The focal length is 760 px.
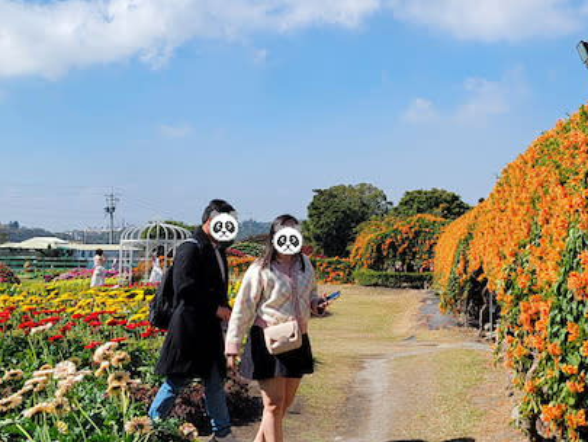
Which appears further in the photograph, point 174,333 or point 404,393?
point 404,393

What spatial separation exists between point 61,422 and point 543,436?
12.3ft

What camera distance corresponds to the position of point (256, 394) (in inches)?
328

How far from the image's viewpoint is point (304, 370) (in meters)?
5.58

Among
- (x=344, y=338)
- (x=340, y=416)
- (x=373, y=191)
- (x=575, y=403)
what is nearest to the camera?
(x=575, y=403)

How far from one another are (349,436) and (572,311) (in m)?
2.94

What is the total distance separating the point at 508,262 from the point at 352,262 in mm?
30024

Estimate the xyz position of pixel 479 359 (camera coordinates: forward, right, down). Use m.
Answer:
(11.23, 2.78, 2.06)

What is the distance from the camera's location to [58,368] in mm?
5071

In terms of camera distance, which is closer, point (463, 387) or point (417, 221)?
point (463, 387)

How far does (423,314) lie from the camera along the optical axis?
20.9 meters

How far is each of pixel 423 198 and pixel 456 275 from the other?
110 ft

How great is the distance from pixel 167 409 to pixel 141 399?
2.33 feet

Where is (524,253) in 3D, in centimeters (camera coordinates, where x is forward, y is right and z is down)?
(719, 224, 32)

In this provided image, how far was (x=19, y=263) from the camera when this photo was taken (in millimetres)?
38559

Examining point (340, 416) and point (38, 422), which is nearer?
point (38, 422)

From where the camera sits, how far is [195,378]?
5.97 metres

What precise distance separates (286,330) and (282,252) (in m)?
0.55

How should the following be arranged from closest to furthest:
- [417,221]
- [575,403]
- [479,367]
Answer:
[575,403] → [479,367] → [417,221]

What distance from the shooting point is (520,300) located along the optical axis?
7.22m

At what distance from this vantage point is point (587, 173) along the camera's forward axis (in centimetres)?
537

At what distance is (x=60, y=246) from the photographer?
69.7 m

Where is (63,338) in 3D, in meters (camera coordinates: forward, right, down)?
(9.68, -2.70, 1.37)
